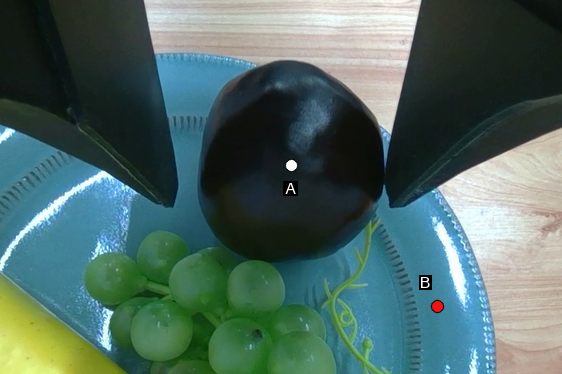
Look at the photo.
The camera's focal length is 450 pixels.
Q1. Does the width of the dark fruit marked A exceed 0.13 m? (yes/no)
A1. No.

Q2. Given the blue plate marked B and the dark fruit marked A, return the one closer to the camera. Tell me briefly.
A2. That's the dark fruit.

